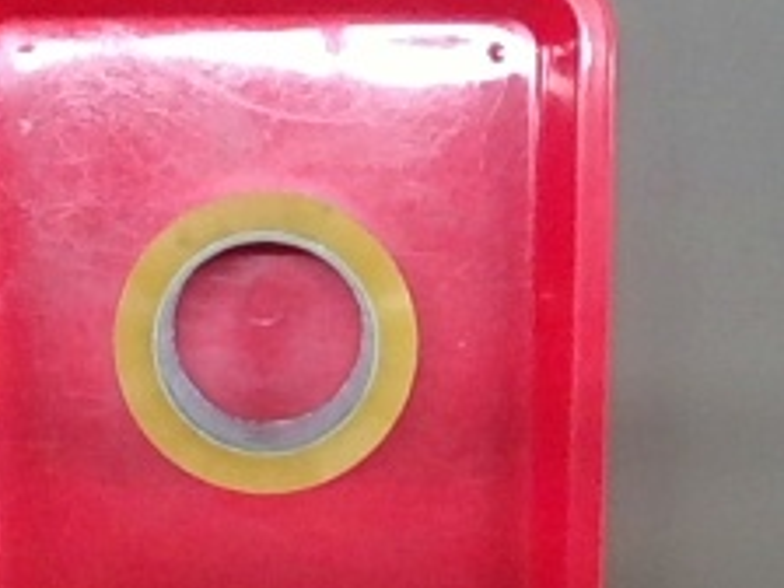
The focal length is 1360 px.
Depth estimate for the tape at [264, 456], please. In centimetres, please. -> 50.0 centimetres
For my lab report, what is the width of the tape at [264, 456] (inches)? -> 4.3 inches
